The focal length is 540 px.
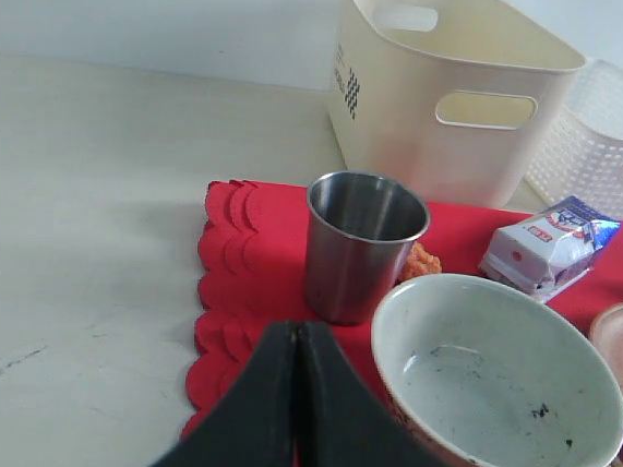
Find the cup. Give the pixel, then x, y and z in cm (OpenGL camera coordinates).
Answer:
[362, 246], at (2.8, -0.7, -29.7)

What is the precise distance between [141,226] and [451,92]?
0.837 feet

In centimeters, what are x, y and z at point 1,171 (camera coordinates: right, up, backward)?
(-25.2, 5.0, -43.3)

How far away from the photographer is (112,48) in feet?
2.048

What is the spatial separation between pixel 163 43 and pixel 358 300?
1.463ft

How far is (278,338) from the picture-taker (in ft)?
0.344

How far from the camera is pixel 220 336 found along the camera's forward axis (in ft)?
1.060

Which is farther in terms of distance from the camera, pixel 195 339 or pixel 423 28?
pixel 423 28

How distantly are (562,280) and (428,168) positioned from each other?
0.448ft

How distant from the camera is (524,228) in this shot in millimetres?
385

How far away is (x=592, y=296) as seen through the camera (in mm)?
412

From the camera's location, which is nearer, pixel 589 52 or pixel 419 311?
pixel 419 311

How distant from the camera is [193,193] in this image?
0.451 meters

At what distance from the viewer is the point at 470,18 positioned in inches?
23.30

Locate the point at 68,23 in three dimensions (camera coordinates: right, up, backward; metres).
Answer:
(-0.277, 0.239, -0.603)

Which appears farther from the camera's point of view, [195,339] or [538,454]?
[195,339]

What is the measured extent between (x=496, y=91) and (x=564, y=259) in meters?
0.136

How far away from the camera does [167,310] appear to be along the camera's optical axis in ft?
1.126
